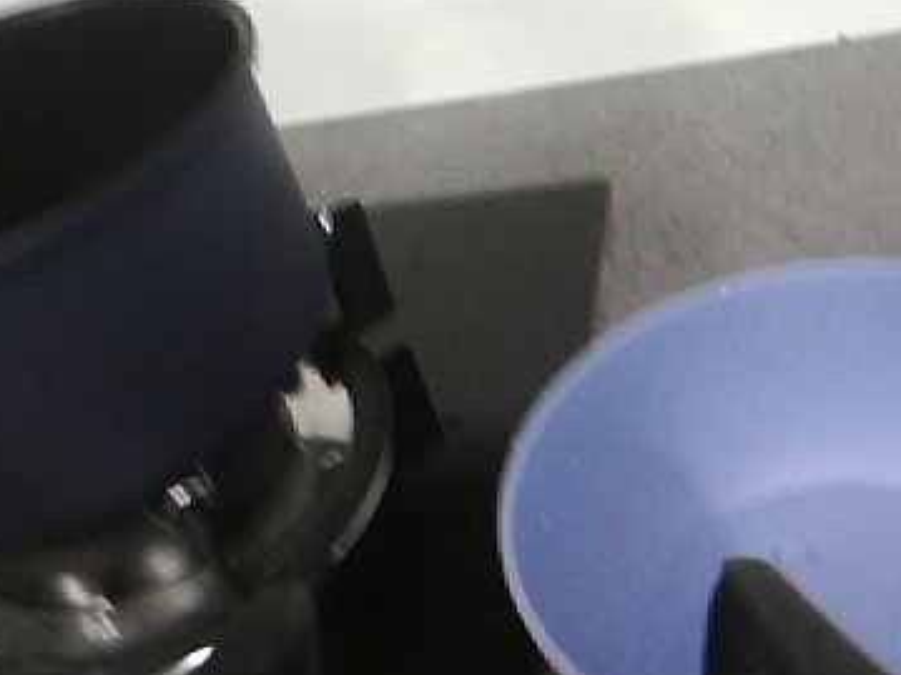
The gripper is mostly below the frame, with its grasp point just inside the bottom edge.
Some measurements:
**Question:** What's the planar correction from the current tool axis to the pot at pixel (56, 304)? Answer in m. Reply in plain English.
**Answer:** To center the pot at pixel (56, 304) on the tool axis, the gripper moves 0.104m to the left and 0.025m down.

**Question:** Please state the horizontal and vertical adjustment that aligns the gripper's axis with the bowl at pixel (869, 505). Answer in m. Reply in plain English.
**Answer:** To center the bowl at pixel (869, 505) on the tool axis, the gripper moves 0.100m to the right and 0.094m down.

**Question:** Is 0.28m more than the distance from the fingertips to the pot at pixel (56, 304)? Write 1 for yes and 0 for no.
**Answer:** 1

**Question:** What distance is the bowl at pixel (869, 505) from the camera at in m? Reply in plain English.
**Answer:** Seen from the camera, the bowl at pixel (869, 505) lies at a depth of 0.337m.

